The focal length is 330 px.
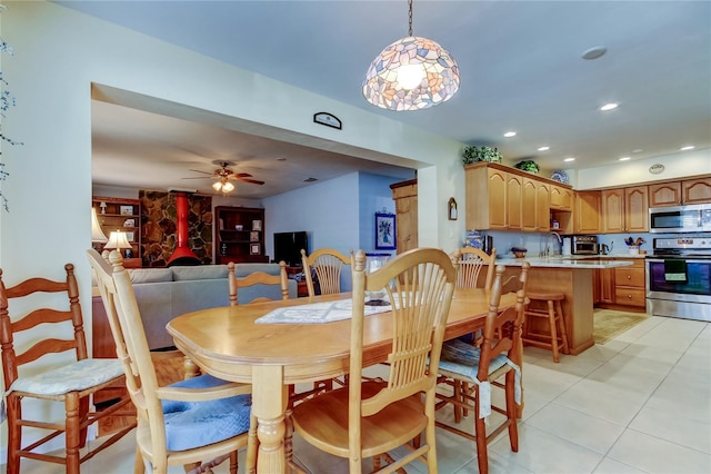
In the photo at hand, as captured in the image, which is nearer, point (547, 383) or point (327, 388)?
point (327, 388)

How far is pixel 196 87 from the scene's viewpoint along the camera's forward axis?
2.29 m

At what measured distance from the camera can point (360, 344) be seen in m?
1.01

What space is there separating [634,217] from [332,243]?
5.31 meters

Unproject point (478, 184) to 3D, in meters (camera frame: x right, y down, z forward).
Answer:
(1.60, -0.69, 4.25)

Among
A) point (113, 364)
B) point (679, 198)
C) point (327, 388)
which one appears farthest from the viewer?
point (679, 198)

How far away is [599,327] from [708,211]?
263 centimetres

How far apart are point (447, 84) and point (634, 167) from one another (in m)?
5.60

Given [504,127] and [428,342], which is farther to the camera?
[504,127]

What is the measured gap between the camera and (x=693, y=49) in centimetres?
231

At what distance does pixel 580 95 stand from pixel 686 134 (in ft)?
7.63

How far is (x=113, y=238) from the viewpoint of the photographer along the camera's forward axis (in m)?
4.38

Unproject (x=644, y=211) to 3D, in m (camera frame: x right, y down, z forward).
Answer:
(4.83, -0.42, 5.46)

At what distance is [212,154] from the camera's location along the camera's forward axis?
476 cm

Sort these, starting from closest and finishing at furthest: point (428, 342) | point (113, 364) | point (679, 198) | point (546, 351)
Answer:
point (428, 342) → point (113, 364) → point (546, 351) → point (679, 198)

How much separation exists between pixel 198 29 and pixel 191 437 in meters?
2.23

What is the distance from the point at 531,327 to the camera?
354 centimetres

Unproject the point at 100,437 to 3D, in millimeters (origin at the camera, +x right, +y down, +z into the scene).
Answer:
(-1476, 1161, 1891)

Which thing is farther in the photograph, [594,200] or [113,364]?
[594,200]

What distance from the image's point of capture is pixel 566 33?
6.97ft

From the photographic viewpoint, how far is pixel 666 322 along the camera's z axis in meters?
4.54

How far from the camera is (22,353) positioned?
1.70m

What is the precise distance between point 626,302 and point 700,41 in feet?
14.4
